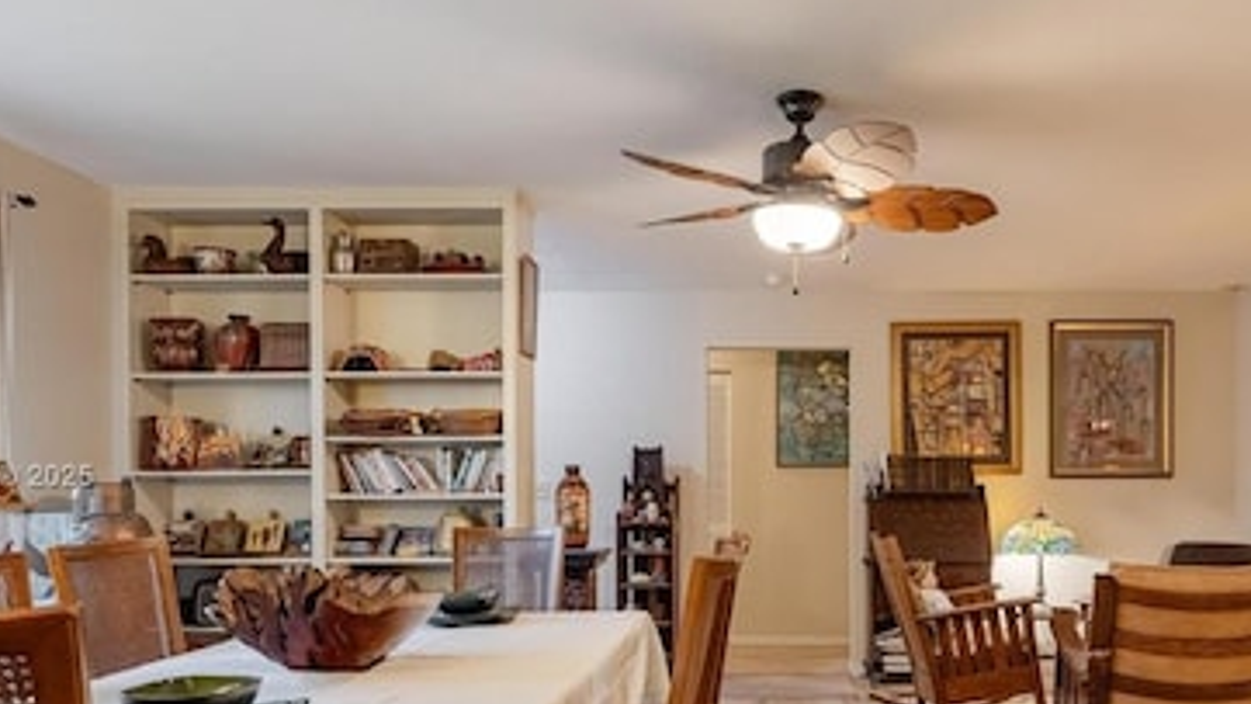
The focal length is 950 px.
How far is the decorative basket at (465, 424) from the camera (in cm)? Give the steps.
Opposite edges: (426, 422), (504, 422)
Real size ≈ 34.8 cm
Apparent size = 504 − 426 = 78 px
Distance = focal length × real size / apparent size = 950 × 34.8 / 78 = 423.8 cm
